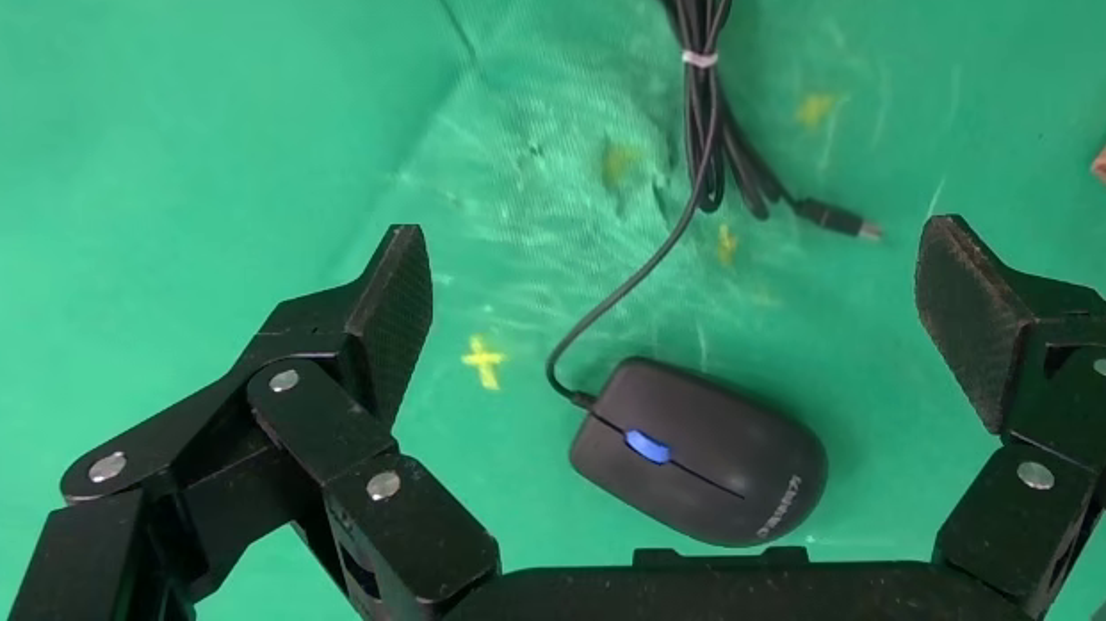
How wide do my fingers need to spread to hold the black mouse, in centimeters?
5.6 cm
